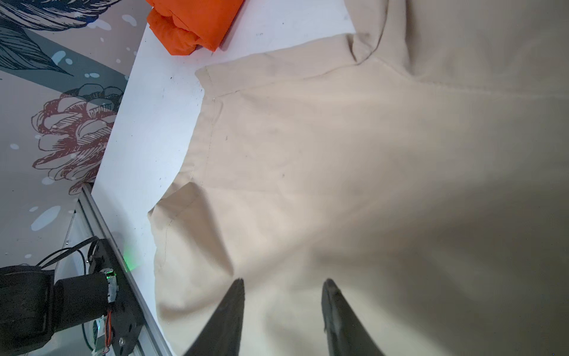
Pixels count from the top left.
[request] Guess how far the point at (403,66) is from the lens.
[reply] 12.2 centimetres, roughly.
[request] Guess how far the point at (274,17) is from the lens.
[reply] 22.5 centimetres, roughly.
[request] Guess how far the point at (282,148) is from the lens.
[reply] 18.7 centimetres, roughly.
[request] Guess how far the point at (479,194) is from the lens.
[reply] 10.7 centimetres, roughly.
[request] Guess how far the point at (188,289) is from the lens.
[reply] 20.1 centimetres, roughly.
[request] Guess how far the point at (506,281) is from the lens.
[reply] 10.1 centimetres, roughly.
